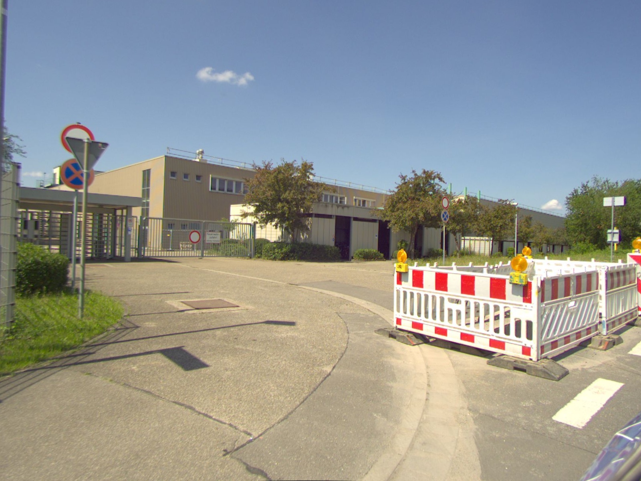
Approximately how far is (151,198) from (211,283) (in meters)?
32.9

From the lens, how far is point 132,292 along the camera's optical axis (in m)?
8.59

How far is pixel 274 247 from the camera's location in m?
23.5

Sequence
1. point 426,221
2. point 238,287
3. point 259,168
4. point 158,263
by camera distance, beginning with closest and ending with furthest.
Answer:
1. point 238,287
2. point 158,263
3. point 259,168
4. point 426,221

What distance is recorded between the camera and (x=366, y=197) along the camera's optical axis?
199ft

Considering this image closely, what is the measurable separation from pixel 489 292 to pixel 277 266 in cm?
1331

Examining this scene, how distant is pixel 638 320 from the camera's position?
727cm

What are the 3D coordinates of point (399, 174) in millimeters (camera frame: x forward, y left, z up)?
(24874, -4882, 3948)

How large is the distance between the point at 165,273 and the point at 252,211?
1211 centimetres

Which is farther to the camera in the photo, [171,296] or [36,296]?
[171,296]

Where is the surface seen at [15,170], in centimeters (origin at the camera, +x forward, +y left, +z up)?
(463, 364, 80)

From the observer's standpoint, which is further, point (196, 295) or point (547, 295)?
point (196, 295)

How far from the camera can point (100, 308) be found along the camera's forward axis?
254 inches

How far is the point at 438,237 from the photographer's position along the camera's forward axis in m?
36.3

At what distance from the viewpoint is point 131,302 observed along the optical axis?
7.30 m

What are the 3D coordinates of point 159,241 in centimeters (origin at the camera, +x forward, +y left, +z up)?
(2077, 852, -7)

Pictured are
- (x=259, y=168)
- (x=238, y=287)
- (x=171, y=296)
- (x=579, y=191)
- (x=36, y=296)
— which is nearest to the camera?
(x=36, y=296)

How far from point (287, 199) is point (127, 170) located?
30824 mm

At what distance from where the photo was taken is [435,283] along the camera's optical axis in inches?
228

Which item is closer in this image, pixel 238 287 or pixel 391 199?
pixel 238 287

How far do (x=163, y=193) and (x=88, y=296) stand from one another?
33.4 metres

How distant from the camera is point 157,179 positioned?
39.2m

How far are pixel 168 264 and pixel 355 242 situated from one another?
1456 centimetres
